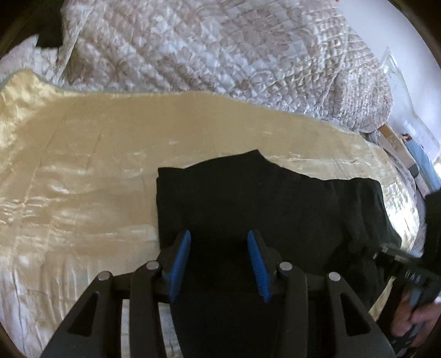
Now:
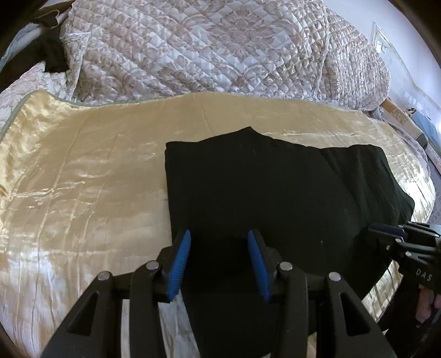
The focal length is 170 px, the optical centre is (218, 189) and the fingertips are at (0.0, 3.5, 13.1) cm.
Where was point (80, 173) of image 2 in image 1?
[54, 186]
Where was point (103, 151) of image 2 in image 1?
[82, 157]
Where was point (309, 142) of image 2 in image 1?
[312, 170]
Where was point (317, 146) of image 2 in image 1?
[321, 178]
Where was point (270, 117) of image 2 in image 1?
[274, 133]
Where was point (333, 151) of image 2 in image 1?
[336, 183]
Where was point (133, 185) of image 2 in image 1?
[116, 209]
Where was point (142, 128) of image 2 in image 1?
[131, 129]
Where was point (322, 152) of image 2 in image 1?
[325, 184]
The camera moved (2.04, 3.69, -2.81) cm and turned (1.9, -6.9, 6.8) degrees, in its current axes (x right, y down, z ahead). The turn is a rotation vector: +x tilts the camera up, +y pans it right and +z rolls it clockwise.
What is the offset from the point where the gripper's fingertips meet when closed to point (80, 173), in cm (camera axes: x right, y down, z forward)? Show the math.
Same point in image 1: (54, 186)
Lens distortion: too large to triangulate
Estimated depth ~ 15.7 cm
Right of the camera ~ -16.9 cm
Down from the camera ~ -1.9 cm
Offset = (right, down, depth) - fingertips = (-16.9, -1.9, 15.7) - (0.0, 3.5, 13.1) = (-16.9, -5.4, 2.6) cm
Between the fingers? no
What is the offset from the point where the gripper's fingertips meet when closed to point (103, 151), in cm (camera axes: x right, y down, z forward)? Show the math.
Same point in image 1: (82, 157)
Lens distortion: too large to triangulate
Estimated depth ~ 19.1 cm
Right of the camera ~ -15.8 cm
Down from the camera ~ -5.2 cm
Offset = (right, down, depth) - fingertips = (-15.8, -5.2, 19.1) - (0.0, 3.5, 13.1) = (-15.8, -8.7, 6.0) cm
Between the fingers? no
